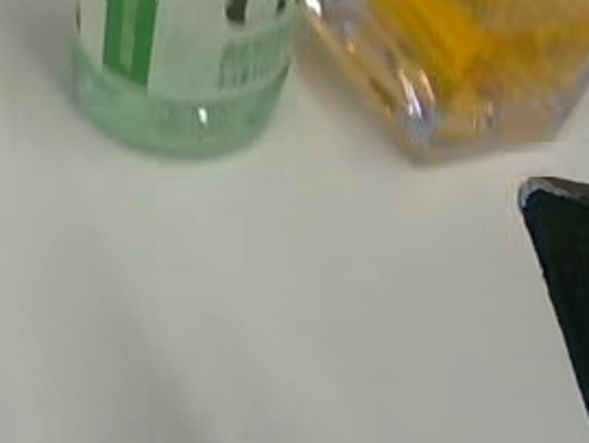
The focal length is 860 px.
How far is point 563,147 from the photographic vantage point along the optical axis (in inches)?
10.38

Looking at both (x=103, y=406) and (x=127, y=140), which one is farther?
(x=127, y=140)

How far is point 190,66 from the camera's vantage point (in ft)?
0.693

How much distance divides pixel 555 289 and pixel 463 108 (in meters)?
0.146

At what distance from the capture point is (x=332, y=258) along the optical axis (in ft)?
0.722

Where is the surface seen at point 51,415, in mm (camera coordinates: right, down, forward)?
(-50, 40, 176)

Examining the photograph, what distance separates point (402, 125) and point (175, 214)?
0.240 ft

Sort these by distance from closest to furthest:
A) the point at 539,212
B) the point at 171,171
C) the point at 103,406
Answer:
the point at 539,212
the point at 103,406
the point at 171,171

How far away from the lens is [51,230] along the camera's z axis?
0.206 meters

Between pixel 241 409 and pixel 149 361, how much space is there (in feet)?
0.073

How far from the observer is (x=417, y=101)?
24.6 centimetres

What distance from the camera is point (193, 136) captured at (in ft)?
0.751

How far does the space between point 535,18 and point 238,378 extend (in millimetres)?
120

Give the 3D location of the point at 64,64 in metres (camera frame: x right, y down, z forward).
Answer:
(-0.068, -0.046, 0.245)

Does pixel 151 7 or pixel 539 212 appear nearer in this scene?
pixel 539 212

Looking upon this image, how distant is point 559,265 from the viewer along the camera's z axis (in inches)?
3.99

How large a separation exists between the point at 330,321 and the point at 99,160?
0.073m

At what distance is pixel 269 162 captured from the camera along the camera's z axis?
23.7cm

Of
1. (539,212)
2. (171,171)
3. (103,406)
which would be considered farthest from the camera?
(171,171)

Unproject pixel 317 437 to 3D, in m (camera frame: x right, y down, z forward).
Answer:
(0.004, 0.045, 0.188)

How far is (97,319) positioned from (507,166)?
125mm

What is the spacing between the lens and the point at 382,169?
0.243 m
